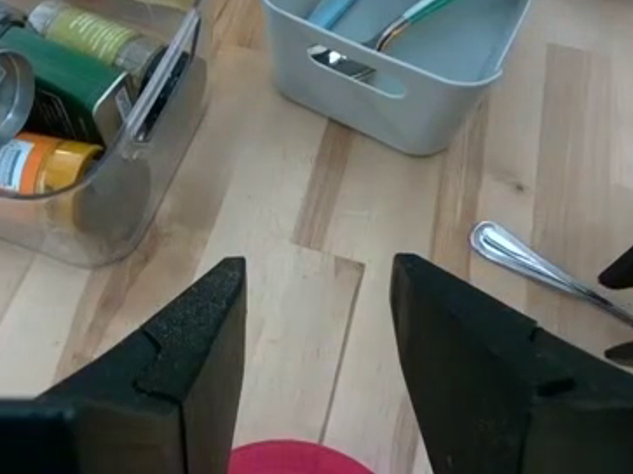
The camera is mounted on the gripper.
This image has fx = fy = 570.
Q1. Up or down, in the image from the gripper's camera, to point the fingers at the grey tray at (461, 46)? Reply in plain English.
A1. Up.

Q2. how far away is the grey tray at (461, 46) from the camera in this shot
Use cm. Reply in plain English.
A2. Estimated at 38.4 cm.

Q3. Am I to the right of the grey tray at (461, 46), meaning I should slide left?
A3. No

